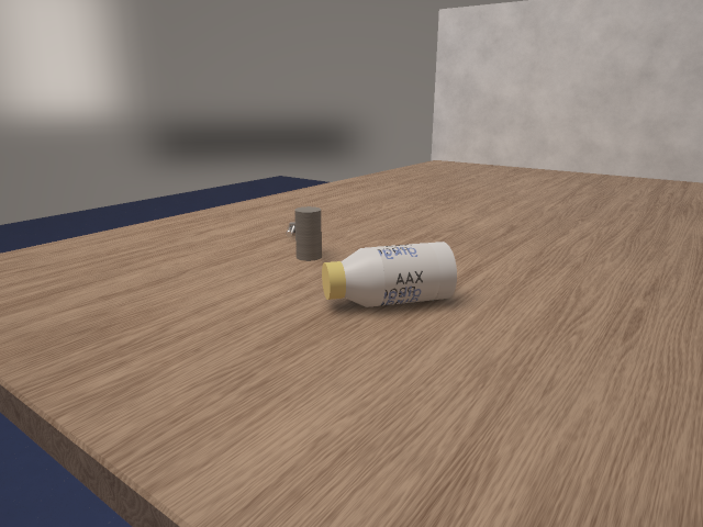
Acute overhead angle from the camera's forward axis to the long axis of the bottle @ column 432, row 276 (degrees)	75 deg
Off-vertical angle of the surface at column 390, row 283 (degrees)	5 deg
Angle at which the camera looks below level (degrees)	19 deg
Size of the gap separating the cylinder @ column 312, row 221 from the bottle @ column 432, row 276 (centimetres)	10.3 centimetres
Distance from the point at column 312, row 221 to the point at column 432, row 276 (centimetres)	16.5 centimetres
